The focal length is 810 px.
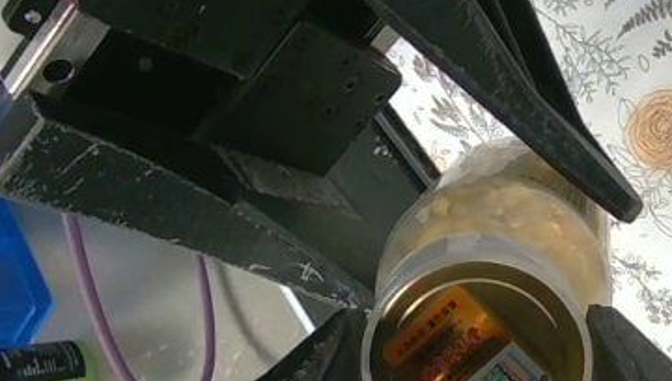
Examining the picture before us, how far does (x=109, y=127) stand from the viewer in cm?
18.3

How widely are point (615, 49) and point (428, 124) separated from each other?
123mm

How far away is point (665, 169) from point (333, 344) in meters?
0.308

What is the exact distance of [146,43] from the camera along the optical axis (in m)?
0.191

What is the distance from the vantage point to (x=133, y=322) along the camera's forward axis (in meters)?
0.673

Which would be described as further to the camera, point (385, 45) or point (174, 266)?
point (174, 266)

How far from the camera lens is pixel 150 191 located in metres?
0.184

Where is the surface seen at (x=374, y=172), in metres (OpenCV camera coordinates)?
(0.026, -0.011, 0.507)

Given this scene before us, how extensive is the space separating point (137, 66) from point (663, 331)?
291mm

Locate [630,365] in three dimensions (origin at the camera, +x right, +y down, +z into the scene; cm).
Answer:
(4.0, 2.4, 10.4)

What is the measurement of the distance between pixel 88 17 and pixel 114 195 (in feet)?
0.121

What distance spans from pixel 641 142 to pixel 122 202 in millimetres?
285

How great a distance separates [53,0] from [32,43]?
0.011 meters

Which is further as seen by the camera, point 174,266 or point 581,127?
point 174,266

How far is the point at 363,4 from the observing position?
0.219m

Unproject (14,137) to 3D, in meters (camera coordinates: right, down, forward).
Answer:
(-0.061, -0.010, 0.170)

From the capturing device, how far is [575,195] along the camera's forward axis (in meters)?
0.189

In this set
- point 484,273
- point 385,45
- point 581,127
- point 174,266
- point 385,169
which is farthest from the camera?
point 174,266

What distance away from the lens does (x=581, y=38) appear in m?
0.414

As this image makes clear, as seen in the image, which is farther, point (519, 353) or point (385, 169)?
point (385, 169)

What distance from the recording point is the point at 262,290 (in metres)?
0.574

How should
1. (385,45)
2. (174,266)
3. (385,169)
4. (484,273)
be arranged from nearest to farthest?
1. (484,273)
2. (385,45)
3. (385,169)
4. (174,266)

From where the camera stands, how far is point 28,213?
0.785 metres
